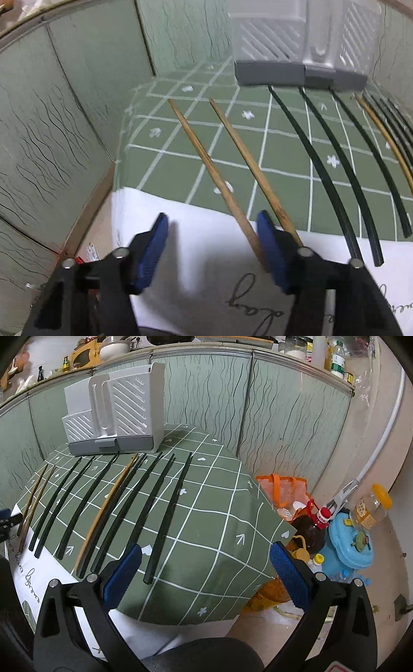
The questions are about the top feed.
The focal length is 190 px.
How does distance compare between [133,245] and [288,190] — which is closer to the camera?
[133,245]

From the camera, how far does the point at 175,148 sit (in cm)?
18.8

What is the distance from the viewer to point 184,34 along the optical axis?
0.640m

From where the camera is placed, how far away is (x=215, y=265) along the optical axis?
11.1 cm

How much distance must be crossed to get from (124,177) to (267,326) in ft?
0.575

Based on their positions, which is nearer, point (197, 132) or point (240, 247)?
point (240, 247)

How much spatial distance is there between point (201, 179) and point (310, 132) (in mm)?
127

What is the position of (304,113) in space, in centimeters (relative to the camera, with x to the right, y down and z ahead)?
(11.9, -6.6, 19.9)

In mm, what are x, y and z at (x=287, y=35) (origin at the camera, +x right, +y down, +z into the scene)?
(106, -177, 186)

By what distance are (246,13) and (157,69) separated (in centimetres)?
76.1

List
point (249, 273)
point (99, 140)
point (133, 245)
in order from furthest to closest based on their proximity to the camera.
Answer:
point (99, 140)
point (249, 273)
point (133, 245)

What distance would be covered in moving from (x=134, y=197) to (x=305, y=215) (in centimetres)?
14.4

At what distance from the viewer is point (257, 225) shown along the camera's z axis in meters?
0.115

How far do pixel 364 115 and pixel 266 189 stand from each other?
20.5 centimetres

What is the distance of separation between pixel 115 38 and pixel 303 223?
0.830m

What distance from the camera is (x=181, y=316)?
0.091 meters

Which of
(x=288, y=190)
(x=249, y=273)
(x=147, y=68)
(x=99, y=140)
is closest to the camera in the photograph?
(x=249, y=273)

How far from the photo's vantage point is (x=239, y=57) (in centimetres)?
22.3

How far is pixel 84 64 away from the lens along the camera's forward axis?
470 millimetres

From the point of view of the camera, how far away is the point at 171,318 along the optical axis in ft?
0.300

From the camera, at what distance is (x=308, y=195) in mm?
135

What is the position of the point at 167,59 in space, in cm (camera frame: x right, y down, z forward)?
(-18.6, -51.0, 76.5)

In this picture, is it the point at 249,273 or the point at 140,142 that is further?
the point at 140,142
